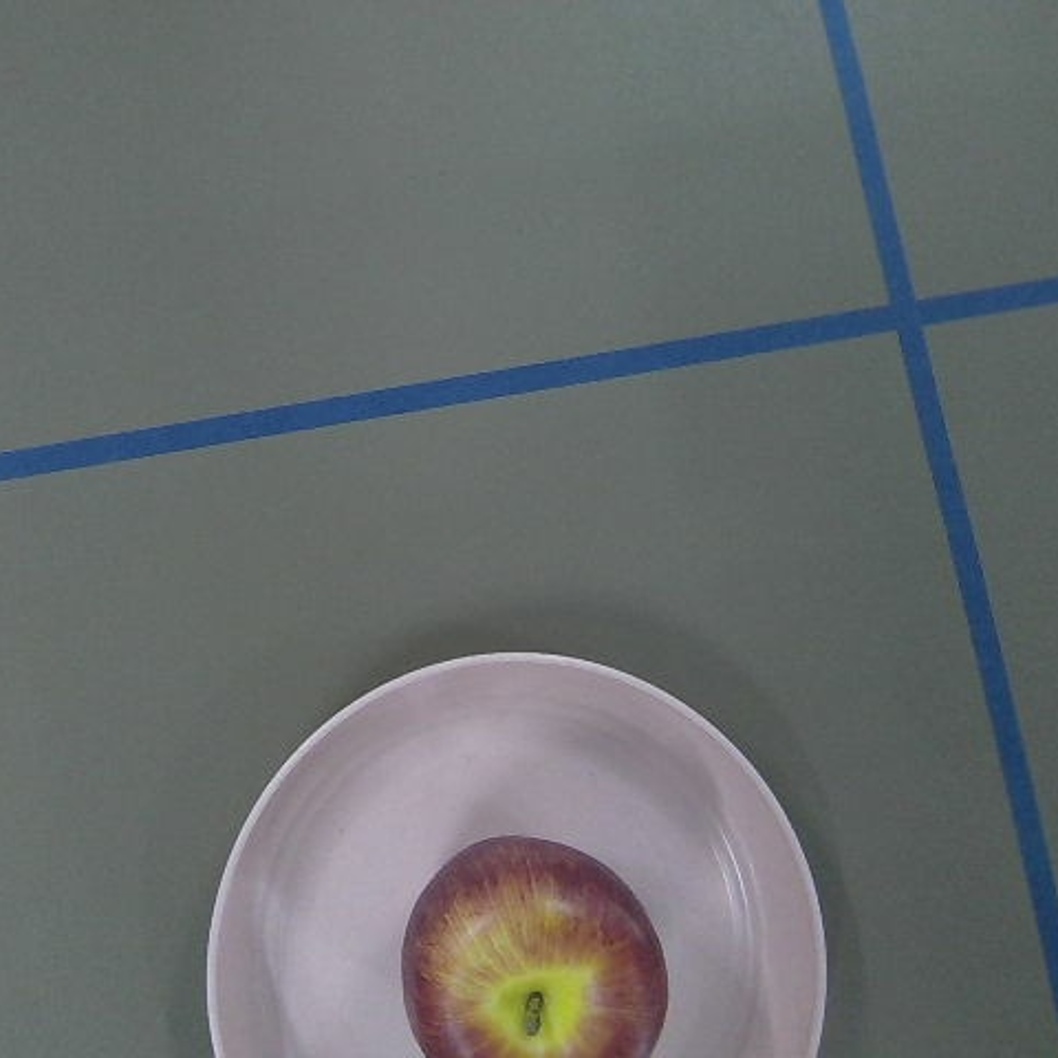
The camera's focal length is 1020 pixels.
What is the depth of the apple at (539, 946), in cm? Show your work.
Physical span ~ 7.3 cm
Opposite edges: (404, 946), (660, 946)
Span in pixels = 660 - 404 = 256 px
Distance from the camera = focal length * physical span / span in pixels = 1020 * 7.3 / 256 = 29.1 cm
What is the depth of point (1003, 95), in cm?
39.9
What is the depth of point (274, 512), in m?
0.366
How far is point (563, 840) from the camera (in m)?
0.354
